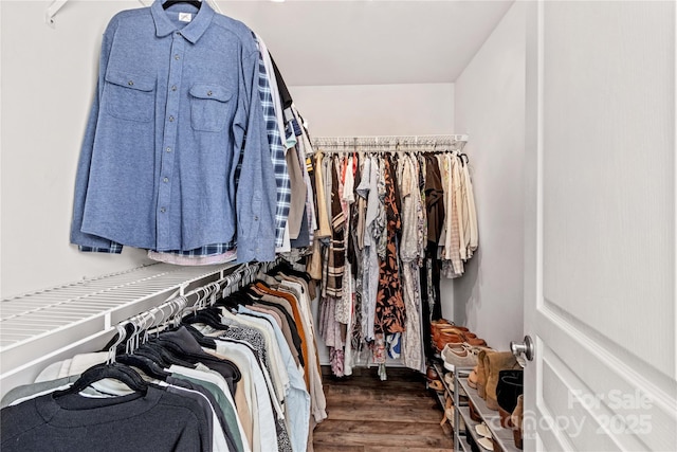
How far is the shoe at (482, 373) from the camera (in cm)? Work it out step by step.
Edges: (483, 349), (480, 396)
Real size parallel to the image plane: about 20.9 cm
Size in the image = sqrt((483 - 480)^2 + (396 - 349)^2) = 47 px
Focal length: about 330 px
Distance = focal length * real size / size in the image = 330 * 20.9 / 47 = 146.7 cm
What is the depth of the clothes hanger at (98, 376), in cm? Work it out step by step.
Edges: (62, 390), (146, 391)
Real size parallel to the image plane: about 16.0 cm
Size in the image = sqrt((146 - 62)^2 + (391 - 390)^2) = 84 px
Distance = focal length * real size / size in the image = 330 * 16.0 / 84 = 62.9 cm
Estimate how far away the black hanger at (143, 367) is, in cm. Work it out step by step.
Edges: (117, 355), (167, 378)
Real size parallel to the image plane: about 11.4 cm
Size in the image = sqrt((167 - 117)^2 + (378 - 355)^2) = 55 px
Distance = focal length * real size / size in the image = 330 * 11.4 / 55 = 68.4 cm
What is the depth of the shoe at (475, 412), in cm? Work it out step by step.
Edges: (468, 399), (481, 422)
Real size parallel to the image plane: about 12.3 cm
Size in the image = sqrt((481 - 468)^2 + (422 - 399)^2) = 26 px
Distance = focal length * real size / size in the image = 330 * 12.3 / 26 = 156.1 cm
